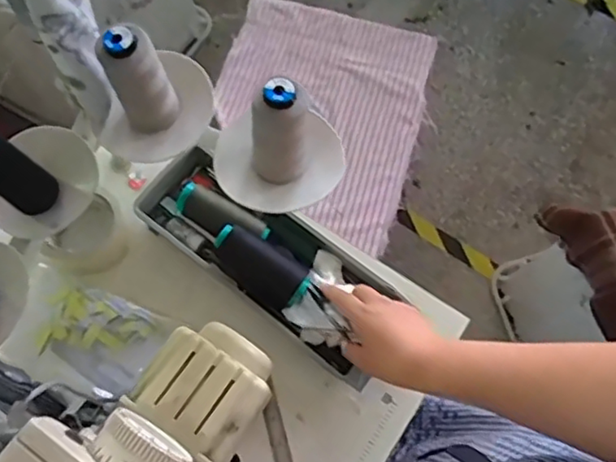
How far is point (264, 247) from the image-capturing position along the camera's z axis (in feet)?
2.252

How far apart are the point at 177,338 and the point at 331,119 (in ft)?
2.390

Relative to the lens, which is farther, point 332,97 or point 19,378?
point 332,97

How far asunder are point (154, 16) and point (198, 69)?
3.328 ft

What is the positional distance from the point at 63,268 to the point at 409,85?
30.59 inches

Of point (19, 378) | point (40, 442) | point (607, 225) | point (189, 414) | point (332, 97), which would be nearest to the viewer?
point (40, 442)

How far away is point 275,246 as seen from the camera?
713 millimetres

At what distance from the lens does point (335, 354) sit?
27.00 inches

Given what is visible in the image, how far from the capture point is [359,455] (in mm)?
676

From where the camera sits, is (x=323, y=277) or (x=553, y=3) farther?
(x=553, y=3)

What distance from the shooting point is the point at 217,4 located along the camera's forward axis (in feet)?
5.762

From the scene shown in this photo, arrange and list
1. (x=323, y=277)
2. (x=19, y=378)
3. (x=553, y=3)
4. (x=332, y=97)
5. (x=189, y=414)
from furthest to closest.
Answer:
(x=553, y=3), (x=332, y=97), (x=323, y=277), (x=189, y=414), (x=19, y=378)

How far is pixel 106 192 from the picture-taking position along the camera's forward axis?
2.370 ft

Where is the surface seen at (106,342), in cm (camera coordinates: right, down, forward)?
(-22.9, 12.6, 69.8)

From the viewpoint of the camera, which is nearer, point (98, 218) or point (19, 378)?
point (19, 378)

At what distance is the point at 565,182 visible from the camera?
1581mm

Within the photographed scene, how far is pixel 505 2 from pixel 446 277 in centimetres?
86.5

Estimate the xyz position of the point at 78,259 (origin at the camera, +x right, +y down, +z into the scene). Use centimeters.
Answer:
(-27.4, 3.4, 73.2)

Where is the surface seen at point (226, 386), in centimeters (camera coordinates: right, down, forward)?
(-7.5, 14.4, 56.7)

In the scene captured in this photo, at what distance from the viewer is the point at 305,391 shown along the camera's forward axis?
0.700m

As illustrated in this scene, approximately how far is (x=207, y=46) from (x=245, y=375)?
134.2cm

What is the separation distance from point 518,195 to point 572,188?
149 millimetres

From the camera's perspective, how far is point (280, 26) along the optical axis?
4.190ft
